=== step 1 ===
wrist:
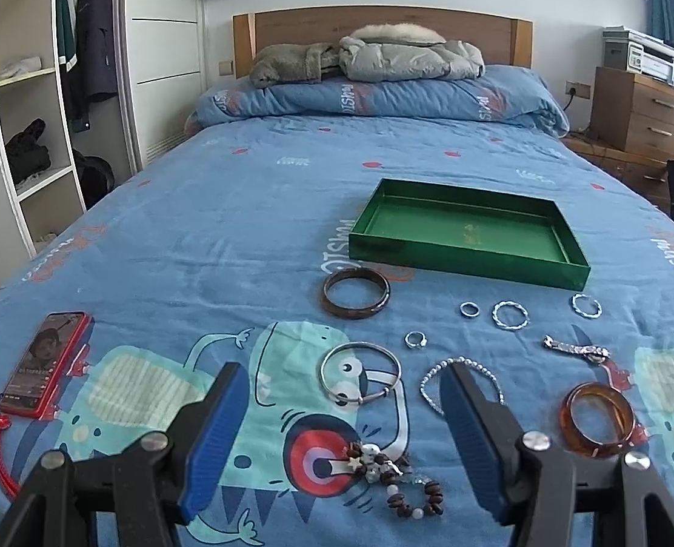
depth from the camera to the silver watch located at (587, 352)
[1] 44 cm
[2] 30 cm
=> 2
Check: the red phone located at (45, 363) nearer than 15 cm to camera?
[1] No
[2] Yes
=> 1
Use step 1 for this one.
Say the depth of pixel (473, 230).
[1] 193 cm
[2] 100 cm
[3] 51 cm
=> 3
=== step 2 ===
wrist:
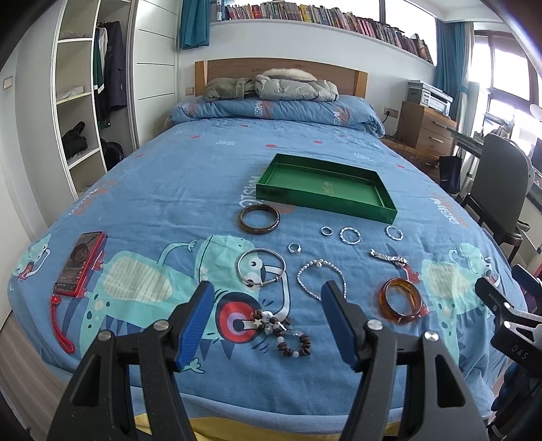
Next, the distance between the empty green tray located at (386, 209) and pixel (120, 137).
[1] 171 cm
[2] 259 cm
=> 1
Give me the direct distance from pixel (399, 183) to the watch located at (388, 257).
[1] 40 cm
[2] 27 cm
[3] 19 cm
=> 1
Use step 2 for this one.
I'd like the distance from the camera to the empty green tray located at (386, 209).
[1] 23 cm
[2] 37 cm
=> 2
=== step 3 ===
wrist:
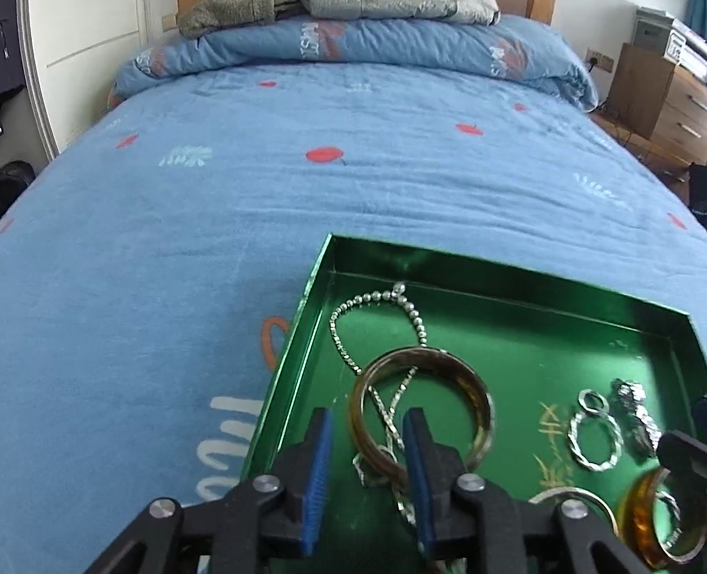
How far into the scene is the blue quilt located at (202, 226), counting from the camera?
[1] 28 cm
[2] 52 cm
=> 1
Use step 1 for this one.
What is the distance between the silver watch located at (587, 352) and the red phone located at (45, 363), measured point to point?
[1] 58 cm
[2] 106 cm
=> 1
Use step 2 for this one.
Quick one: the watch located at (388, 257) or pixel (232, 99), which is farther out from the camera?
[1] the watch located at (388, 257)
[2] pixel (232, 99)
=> 2
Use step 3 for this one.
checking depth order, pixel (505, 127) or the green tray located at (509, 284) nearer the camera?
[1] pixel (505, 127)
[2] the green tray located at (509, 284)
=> 2
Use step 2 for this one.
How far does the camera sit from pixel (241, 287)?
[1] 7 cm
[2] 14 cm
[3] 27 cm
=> 3
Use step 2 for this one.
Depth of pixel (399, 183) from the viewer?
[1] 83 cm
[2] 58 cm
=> 2
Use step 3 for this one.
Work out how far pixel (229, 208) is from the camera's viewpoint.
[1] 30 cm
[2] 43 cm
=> 1
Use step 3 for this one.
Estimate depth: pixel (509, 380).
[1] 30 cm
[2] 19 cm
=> 2
